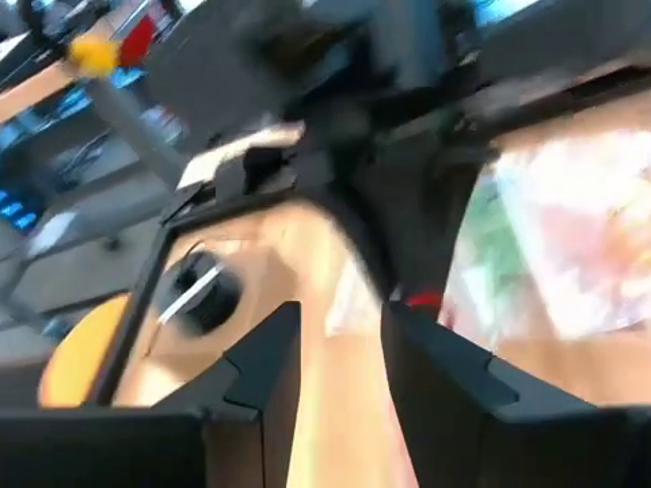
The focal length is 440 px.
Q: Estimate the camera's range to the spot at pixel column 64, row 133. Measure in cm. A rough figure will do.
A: About 184 cm.
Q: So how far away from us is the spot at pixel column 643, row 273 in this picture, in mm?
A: About 283 mm.
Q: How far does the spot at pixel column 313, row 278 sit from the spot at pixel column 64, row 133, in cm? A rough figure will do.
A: About 188 cm.
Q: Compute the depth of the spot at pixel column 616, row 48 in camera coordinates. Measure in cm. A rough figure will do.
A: About 10 cm.
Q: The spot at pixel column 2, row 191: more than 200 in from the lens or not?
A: No.
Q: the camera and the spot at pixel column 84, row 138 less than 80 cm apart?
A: No.
